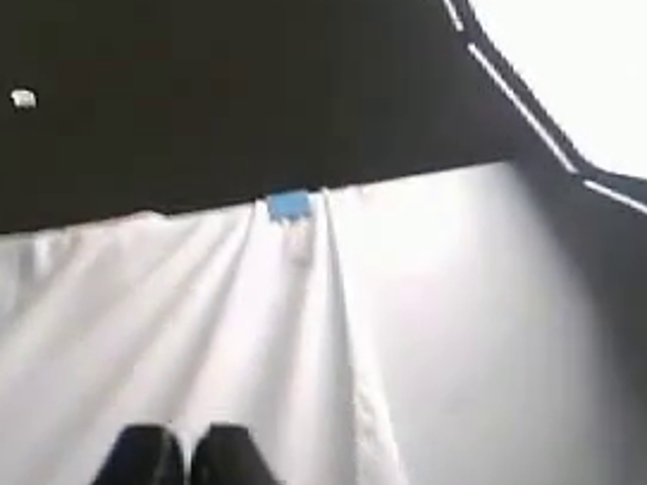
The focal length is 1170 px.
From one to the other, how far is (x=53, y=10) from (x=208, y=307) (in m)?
2.393

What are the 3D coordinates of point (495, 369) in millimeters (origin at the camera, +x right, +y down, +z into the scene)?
(168, 126, 1202)

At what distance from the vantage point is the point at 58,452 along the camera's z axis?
119.6cm

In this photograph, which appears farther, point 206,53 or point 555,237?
point 206,53

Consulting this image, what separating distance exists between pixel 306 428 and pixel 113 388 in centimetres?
20.8

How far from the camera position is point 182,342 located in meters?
1.227

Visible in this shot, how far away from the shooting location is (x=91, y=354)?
123.1 cm

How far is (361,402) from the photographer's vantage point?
1191 millimetres

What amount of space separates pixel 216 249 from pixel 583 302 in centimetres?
37.5

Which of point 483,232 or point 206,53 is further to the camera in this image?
point 206,53

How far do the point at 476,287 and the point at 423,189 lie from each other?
12.2 centimetres

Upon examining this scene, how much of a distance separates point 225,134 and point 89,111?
1.462 ft

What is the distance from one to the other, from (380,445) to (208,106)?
2630 mm

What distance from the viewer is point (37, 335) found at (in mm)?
1235

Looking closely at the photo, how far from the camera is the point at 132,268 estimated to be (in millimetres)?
1258

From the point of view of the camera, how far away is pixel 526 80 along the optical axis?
4.139 feet

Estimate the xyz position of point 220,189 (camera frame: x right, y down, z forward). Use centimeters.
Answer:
(-34.4, -17.7, 395.1)

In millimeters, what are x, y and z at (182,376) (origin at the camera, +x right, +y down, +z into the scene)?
(-146, 139, 1214)

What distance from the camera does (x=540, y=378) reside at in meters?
1.197

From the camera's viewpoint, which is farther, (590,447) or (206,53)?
(206,53)

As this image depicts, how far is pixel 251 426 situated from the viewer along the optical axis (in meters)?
1.194
